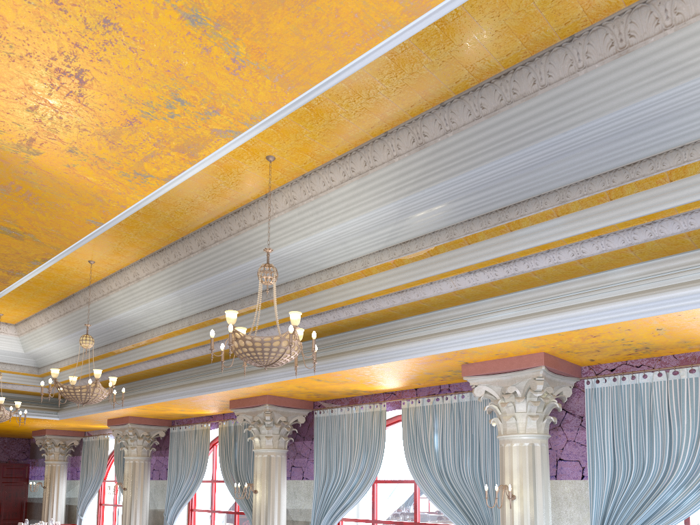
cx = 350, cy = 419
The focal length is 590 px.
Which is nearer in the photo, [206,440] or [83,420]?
[206,440]

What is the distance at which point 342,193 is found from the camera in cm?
584

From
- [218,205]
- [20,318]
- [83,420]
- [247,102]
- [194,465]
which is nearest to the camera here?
[247,102]

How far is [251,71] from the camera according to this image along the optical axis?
2.08 meters

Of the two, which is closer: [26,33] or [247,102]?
[26,33]

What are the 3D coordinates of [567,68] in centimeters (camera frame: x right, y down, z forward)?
(157, -254, 423)

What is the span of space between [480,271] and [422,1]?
4.13m

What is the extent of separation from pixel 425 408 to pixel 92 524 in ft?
39.9

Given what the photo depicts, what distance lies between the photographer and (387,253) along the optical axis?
20.2 feet

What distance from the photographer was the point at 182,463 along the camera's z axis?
13.0 m

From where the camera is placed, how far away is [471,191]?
529 cm

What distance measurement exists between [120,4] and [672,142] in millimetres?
4049

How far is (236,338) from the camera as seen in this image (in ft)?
17.2

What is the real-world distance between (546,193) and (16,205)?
3998 mm

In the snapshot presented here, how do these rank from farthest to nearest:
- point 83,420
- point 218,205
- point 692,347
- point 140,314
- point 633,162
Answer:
point 83,420 > point 140,314 > point 218,205 > point 692,347 > point 633,162

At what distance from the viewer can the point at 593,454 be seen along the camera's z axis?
22.6 ft

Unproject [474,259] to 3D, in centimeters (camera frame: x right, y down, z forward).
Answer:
(120, -154, 561)

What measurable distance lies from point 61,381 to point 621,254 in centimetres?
1116

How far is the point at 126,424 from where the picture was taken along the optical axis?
13.1 meters

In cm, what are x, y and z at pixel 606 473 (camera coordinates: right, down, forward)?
(297, 62, 679)

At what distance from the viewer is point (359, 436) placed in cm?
947

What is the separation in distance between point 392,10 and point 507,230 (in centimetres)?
377

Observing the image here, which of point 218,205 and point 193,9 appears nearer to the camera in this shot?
point 193,9
